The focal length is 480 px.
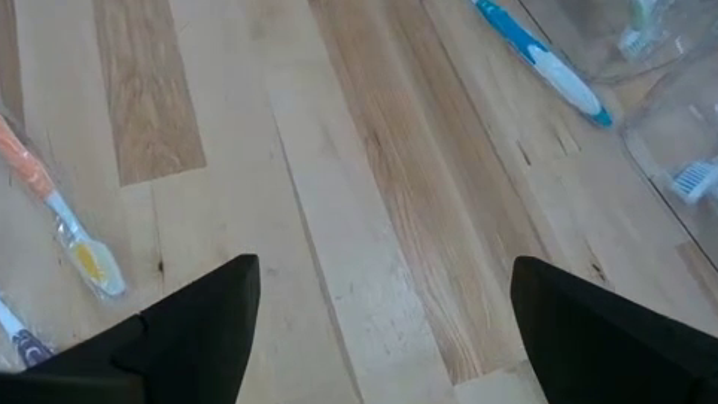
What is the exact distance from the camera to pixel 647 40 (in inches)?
13.40

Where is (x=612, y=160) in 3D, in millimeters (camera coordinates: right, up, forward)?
(155, 26, 300)

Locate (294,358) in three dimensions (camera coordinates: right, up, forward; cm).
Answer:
(-3.1, -7.4, 22.9)

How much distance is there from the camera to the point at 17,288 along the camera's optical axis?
0.733 feet

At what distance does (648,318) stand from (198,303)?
7.1 cm

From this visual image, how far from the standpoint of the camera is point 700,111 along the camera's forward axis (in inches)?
12.72

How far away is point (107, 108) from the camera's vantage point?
0.875 ft

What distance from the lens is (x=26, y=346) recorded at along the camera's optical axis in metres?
0.212

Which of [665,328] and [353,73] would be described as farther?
[353,73]

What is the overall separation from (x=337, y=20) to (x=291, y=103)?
72 millimetres

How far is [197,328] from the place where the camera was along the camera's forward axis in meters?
0.072

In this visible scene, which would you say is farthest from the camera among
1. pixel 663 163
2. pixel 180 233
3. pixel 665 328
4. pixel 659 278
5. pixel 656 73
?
pixel 656 73

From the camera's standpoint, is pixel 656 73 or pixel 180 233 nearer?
pixel 180 233

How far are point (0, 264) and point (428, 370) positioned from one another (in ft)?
0.699

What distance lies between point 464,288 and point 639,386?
0.614ft

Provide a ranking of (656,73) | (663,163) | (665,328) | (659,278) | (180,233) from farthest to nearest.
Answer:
1. (656,73)
2. (663,163)
3. (659,278)
4. (180,233)
5. (665,328)

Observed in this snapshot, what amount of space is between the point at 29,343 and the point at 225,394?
181 mm

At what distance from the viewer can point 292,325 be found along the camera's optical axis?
0.236 m

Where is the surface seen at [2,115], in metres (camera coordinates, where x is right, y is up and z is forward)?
(-0.195, 0.047, 0.254)

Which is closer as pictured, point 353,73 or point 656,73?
point 353,73

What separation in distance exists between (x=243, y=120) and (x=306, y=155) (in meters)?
0.042

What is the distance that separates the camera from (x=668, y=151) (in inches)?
12.05

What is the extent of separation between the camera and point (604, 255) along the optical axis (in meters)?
0.274
